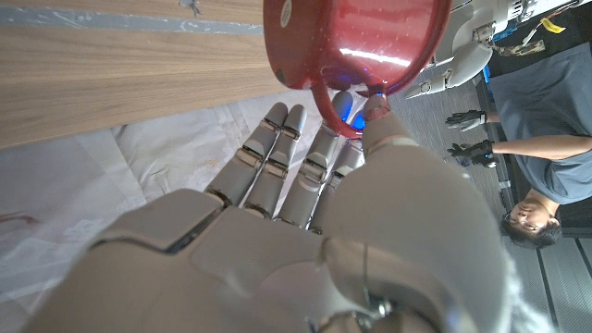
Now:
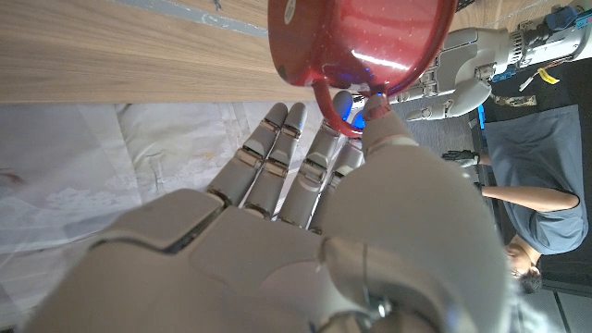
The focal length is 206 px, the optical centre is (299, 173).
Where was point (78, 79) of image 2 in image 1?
[69, 111]
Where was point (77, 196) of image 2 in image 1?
[92, 226]
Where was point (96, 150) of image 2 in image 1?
[102, 177]
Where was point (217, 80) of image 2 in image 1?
[208, 86]
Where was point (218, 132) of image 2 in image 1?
[218, 137]
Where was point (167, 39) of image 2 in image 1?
[150, 55]
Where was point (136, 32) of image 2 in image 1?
[117, 55]
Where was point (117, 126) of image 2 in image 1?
[118, 149]
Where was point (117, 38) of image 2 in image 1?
[99, 64]
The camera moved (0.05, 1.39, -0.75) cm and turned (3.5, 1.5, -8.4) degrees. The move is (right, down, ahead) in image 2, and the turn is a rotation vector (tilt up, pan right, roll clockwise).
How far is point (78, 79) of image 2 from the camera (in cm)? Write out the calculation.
Same point in image 1: (69, 111)
Lens distortion: small, but non-square pixels can throw off triangulation
Estimated depth ≈ 27.1 cm
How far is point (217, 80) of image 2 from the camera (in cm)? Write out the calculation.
Same point in image 1: (208, 86)
Lens distortion: small, but non-square pixels can throw off triangulation
Estimated depth ≈ 38.7 cm
